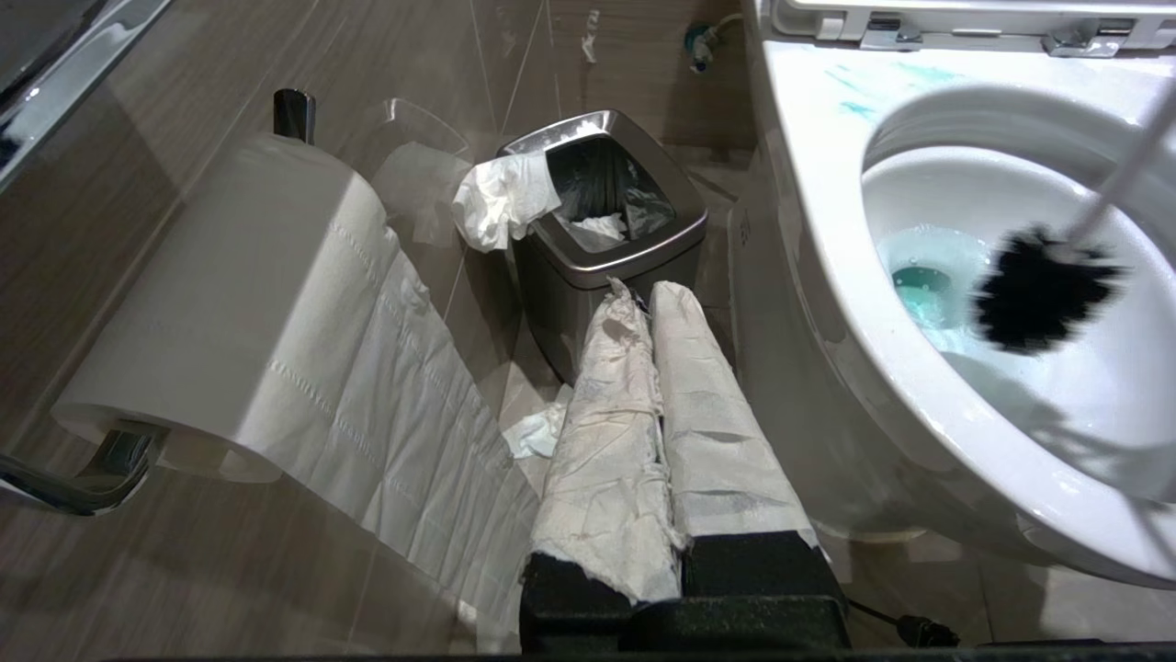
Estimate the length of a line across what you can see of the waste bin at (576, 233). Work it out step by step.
Real size ~ 22.1 cm
Opposite edges: (519, 280), (670, 158)
Size in the image = sqrt((670 - 519)**2 + (280 - 158)**2) = 194 px
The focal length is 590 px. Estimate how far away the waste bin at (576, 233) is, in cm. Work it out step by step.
Distance from the camera = focal length * real size / size in the image = 590 * 22.1 / 194 = 67.2 cm
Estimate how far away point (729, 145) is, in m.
1.082
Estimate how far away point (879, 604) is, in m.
0.668
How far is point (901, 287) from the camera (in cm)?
65.1
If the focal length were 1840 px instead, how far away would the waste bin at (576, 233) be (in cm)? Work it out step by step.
Distance from the camera = focal length * real size / size in the image = 1840 * 22.1 / 194 = 209.6 cm
